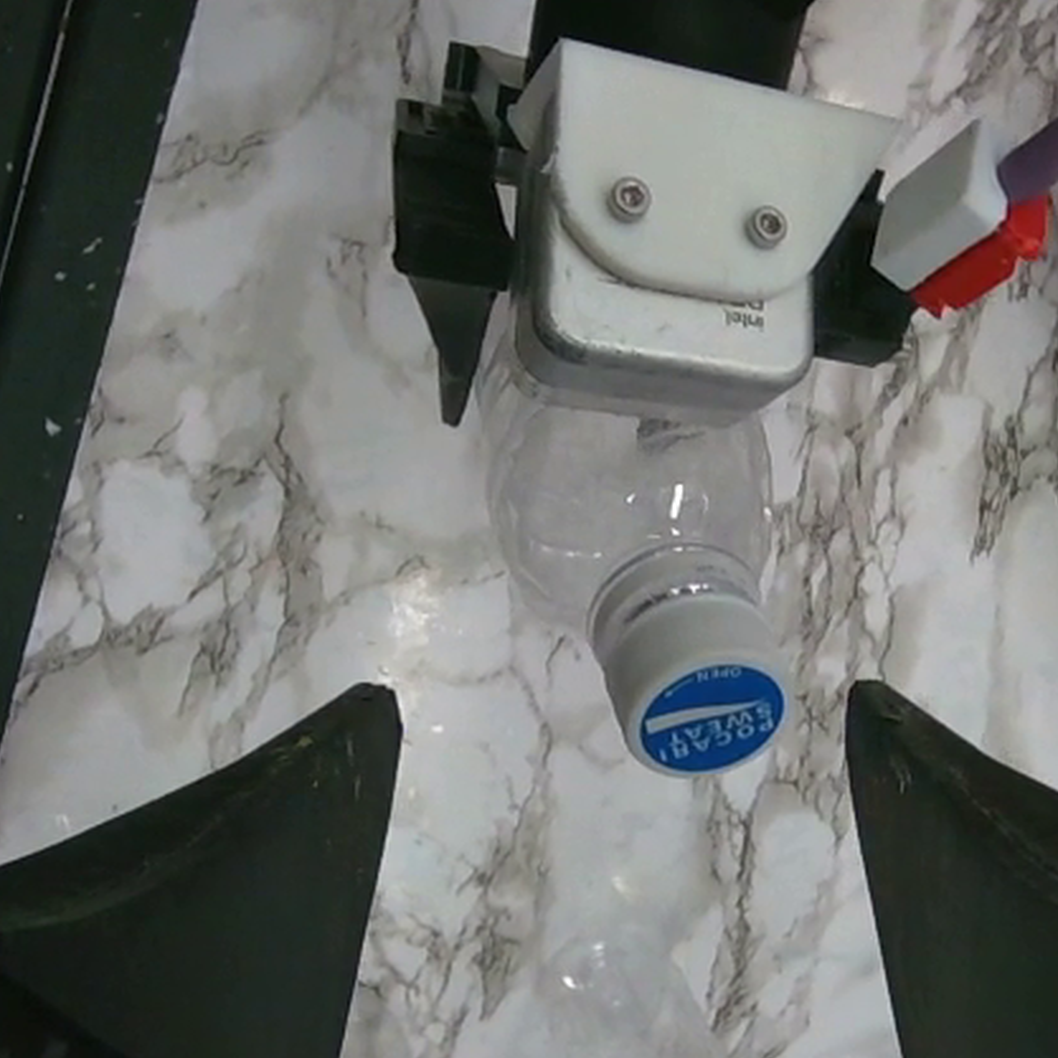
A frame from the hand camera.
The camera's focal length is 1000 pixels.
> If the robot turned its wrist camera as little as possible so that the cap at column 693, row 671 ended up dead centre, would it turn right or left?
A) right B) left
A) right
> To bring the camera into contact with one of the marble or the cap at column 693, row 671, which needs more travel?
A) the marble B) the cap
A) the marble
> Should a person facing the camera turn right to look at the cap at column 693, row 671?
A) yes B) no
B) no
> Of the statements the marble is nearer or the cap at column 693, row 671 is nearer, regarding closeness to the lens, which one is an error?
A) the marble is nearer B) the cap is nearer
A) the marble is nearer
